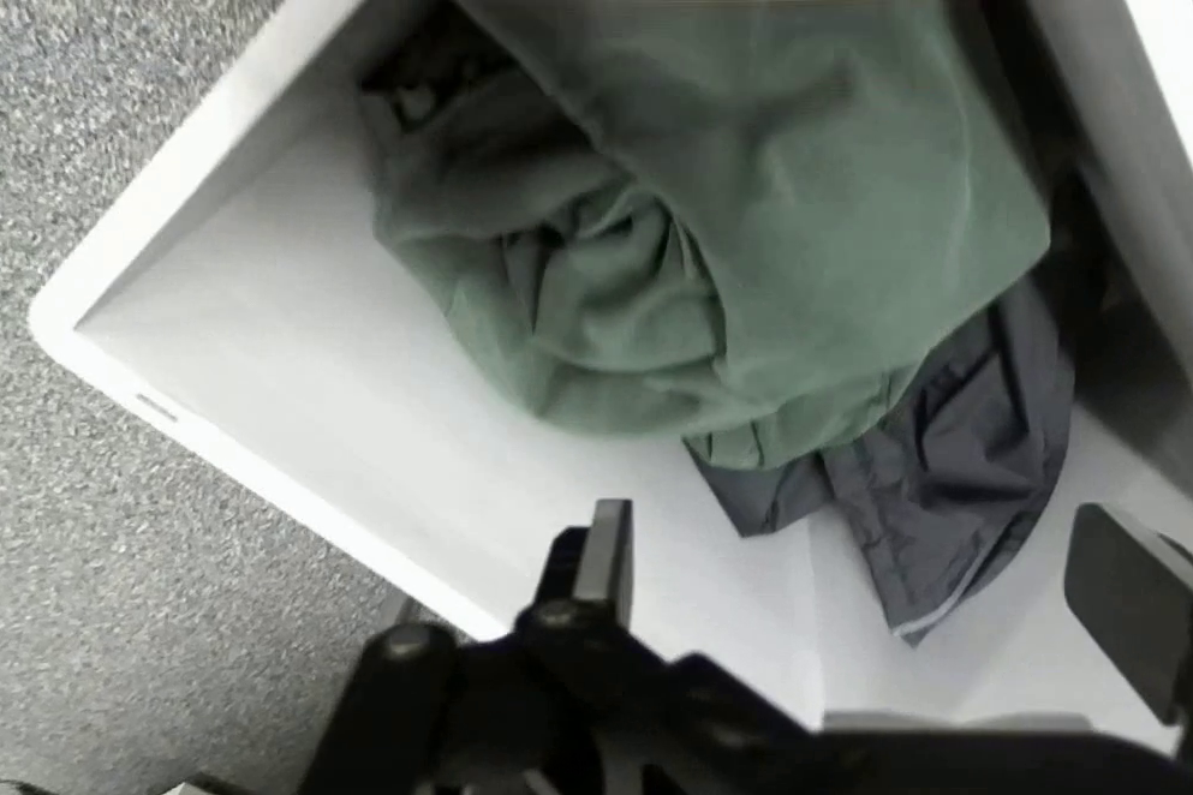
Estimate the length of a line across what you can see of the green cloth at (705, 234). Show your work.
Physical size ≈ 36.7 cm
Opposite edges: (377, 234), (1047, 234)
Size in pixels = 1047 − 377 = 670 px
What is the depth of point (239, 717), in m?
1.858
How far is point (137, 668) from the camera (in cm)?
175.9
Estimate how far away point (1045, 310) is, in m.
0.595
